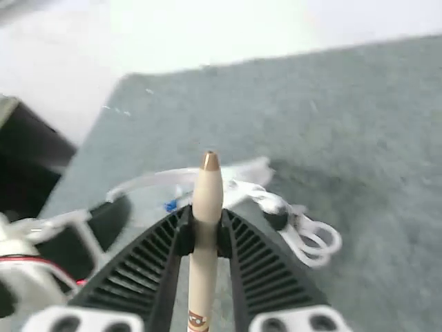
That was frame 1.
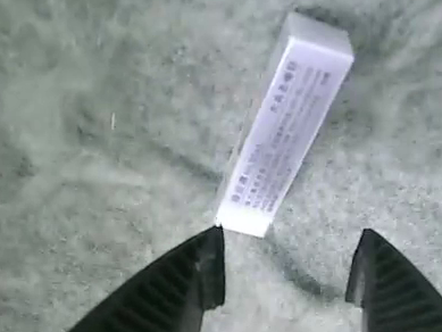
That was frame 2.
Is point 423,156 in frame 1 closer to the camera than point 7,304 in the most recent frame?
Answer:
nope
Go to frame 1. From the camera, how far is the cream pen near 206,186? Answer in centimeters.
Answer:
11.8 cm
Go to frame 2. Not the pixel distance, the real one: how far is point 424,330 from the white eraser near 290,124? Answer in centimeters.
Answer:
5.7 cm
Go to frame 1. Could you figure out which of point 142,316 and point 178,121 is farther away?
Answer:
point 178,121
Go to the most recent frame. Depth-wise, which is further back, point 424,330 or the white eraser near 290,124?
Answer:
the white eraser near 290,124
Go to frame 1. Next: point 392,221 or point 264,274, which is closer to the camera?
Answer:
point 264,274
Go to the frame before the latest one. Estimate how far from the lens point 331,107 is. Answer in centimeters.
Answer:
49.7 cm
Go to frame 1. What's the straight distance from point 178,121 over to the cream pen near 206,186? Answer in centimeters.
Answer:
56.2 cm
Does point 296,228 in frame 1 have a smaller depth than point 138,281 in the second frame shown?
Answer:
nope
